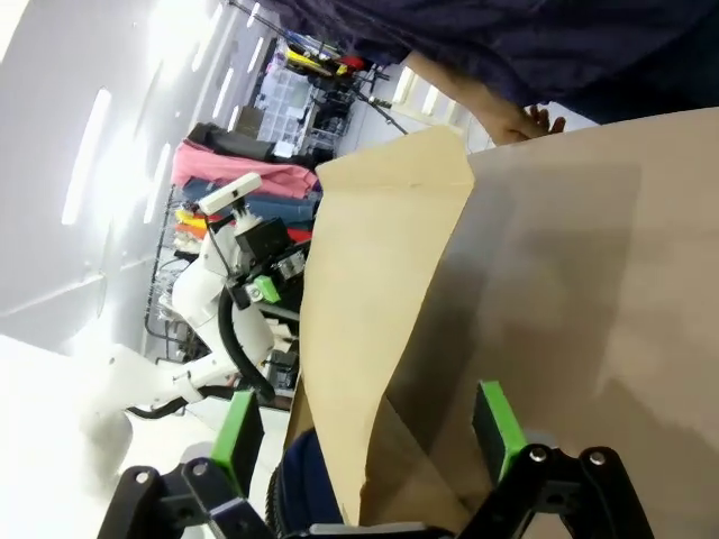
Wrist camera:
Is the camera more than 10 ft away from the surface at (263, 161)? Reply YES or NO.

NO

I'd like the distance from the camera to the surface at (444, 116). Answer in feet. No need to be exact.

8 ft

Do you think the surface at (512, 358) or the surface at (411, 252) is closer to the camera?

the surface at (411, 252)

The surface at (384, 74) — depth? Answer in feet. No need to be exact.

15 ft

what depth is the surface at (44, 218) at
Answer in feet. No need to be exact.

7 ft

